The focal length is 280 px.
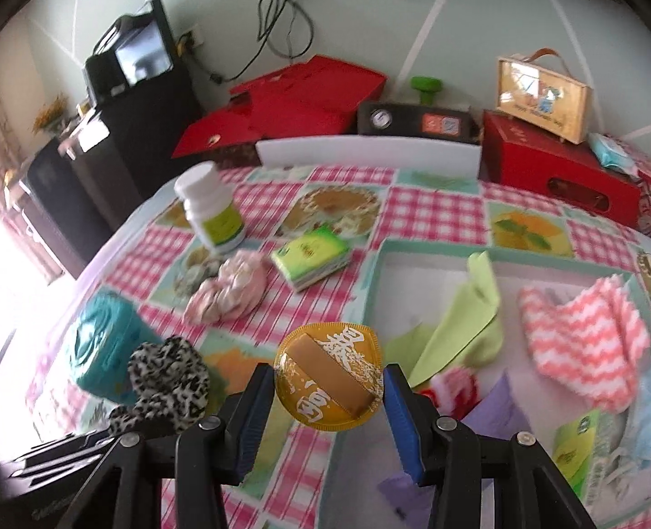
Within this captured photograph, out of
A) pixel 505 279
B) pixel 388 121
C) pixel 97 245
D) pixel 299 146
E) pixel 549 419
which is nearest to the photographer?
pixel 549 419

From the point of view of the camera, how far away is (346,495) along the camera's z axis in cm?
12.7

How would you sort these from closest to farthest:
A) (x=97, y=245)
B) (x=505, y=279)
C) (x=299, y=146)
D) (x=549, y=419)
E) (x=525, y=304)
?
1. (x=549, y=419)
2. (x=525, y=304)
3. (x=505, y=279)
4. (x=299, y=146)
5. (x=97, y=245)

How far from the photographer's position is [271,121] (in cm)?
47.1

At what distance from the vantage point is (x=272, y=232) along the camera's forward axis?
33.2 cm

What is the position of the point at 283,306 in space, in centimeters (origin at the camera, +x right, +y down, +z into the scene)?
(-3.8, 3.8, 24.7)

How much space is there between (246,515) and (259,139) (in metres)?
0.579

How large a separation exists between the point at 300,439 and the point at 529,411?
0.541 ft

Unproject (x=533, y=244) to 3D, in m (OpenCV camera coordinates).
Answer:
(0.227, -0.029, 0.245)

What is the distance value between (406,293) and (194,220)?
0.770 ft

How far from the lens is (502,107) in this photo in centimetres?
43.9

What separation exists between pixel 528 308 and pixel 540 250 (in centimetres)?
10.8

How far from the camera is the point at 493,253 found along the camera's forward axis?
214 mm

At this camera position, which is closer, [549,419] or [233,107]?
[549,419]

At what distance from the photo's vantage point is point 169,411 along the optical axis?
130 mm

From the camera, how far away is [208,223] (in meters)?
0.288

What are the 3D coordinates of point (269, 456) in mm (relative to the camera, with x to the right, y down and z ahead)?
(-39, 130, 155)

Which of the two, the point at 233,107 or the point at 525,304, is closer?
the point at 525,304

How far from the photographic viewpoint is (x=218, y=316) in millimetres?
239

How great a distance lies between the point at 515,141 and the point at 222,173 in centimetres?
52.6

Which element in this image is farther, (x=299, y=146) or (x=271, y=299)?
(x=299, y=146)

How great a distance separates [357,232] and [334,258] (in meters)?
0.064

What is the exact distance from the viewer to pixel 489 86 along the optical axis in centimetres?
47.8
